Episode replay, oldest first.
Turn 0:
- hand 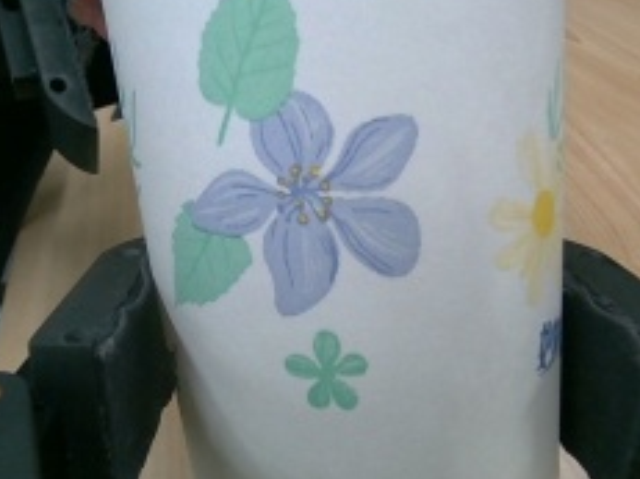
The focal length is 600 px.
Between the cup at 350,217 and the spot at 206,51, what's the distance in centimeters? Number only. 2.3
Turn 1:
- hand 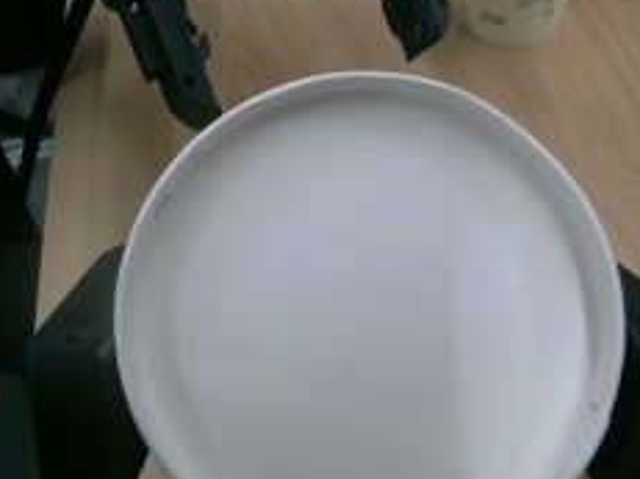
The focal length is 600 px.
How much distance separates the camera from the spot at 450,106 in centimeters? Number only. 7.5
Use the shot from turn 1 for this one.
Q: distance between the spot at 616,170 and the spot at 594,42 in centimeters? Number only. 9.2
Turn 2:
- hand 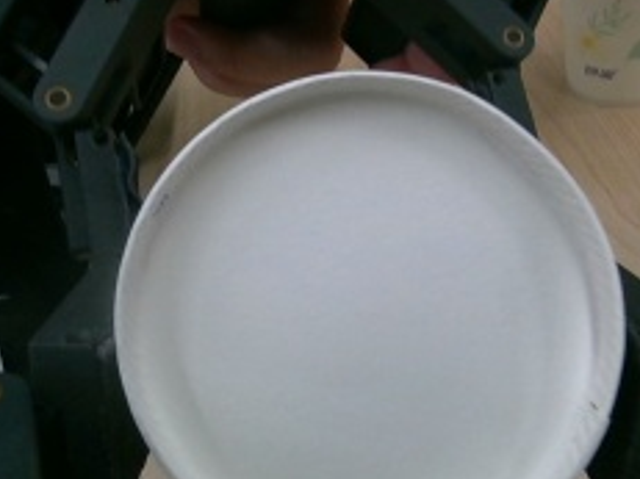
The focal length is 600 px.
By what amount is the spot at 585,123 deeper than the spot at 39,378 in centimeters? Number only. 23.9
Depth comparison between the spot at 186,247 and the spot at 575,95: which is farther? spot at 575,95
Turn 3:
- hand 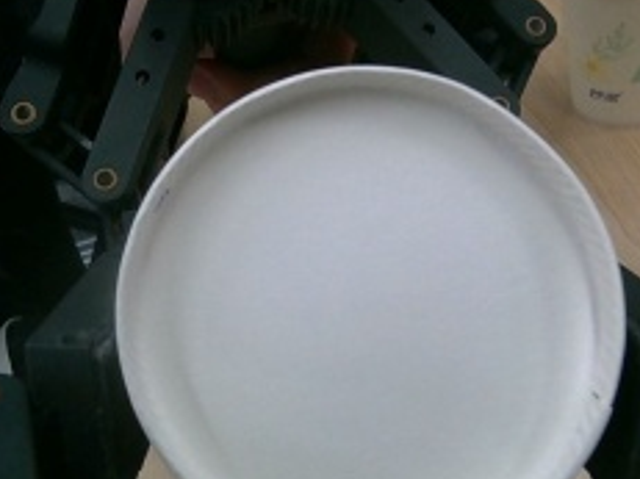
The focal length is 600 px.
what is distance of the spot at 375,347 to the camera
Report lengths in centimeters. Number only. 6.8
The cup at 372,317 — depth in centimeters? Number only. 6.9
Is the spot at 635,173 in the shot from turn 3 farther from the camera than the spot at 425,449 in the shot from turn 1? Yes
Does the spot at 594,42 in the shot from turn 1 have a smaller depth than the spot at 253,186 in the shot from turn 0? No
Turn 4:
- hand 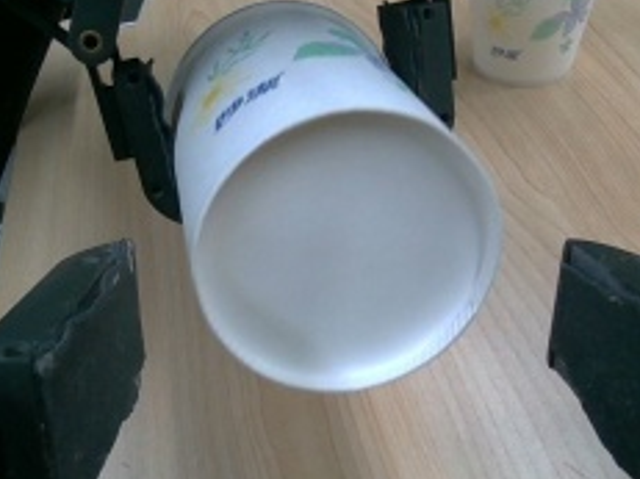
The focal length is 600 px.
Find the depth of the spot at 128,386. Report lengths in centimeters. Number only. 8.6
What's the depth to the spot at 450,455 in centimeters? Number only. 19.8
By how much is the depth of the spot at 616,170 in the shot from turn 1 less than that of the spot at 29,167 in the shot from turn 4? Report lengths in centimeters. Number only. 4.6
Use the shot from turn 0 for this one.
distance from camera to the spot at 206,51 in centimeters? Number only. 6.4
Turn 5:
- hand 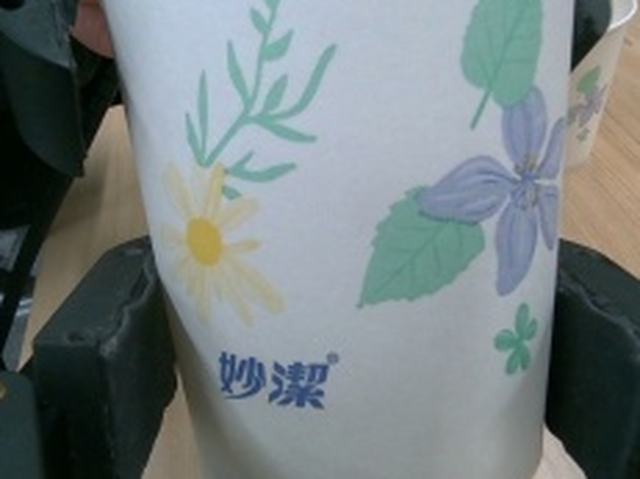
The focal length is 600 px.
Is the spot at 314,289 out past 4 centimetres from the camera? Yes
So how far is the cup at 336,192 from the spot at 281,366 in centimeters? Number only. 2.1
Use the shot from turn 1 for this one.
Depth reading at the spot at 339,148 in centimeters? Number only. 7.5
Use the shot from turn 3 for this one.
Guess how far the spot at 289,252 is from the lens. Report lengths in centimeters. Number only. 7.0
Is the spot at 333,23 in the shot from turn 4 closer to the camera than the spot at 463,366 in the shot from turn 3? No
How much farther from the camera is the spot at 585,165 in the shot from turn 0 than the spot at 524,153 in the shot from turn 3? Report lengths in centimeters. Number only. 25.6
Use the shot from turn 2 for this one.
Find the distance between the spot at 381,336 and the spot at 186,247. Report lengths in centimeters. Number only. 2.5
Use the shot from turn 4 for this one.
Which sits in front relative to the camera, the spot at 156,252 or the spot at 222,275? spot at 222,275
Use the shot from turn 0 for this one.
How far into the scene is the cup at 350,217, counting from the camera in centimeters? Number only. 6.5
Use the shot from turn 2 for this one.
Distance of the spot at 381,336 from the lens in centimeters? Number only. 7.1
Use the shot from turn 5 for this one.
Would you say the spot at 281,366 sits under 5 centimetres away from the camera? No
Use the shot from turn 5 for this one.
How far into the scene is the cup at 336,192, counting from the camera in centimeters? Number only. 6.1
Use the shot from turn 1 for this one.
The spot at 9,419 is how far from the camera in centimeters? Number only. 6.1
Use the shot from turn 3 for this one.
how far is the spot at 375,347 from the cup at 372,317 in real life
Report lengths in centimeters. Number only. 0.3
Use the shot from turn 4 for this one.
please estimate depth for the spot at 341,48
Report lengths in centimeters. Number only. 12.5
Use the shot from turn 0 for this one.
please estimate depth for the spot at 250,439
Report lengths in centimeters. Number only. 7.4
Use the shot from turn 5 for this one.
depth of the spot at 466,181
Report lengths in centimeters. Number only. 6.2
